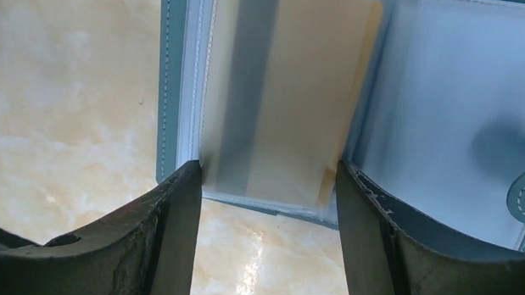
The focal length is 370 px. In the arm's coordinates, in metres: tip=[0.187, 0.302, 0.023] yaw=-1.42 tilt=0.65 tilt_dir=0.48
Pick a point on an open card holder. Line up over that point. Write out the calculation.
Open card holder: pixel (481, 107)
Going straight down, the gripper lands at: (271, 168)
Error right in the image ≈ 0.074 m
Error up in the image ≈ 0.030 m
Image right, in the arm's axes = (cos(yaw), sin(yaw)) = (cos(-1.42), sin(-1.42)) = (0.150, -0.989)
Image up, in the arm's axes = (-sin(yaw), cos(yaw)) = (0.989, 0.150)
Move = error right × image right + error up × image up = 0.074 × (0.150, -0.989) + 0.030 × (0.989, 0.150) = (0.041, -0.069) m
Target = tip + move = (0.187, 0.302) + (0.041, -0.069) = (0.228, 0.233) m
Length of the move = √(0.041² + (-0.069)²) = 0.080 m
Lined up before moving (within 0.02 m)? 0.080 ≥ 0.02, so no
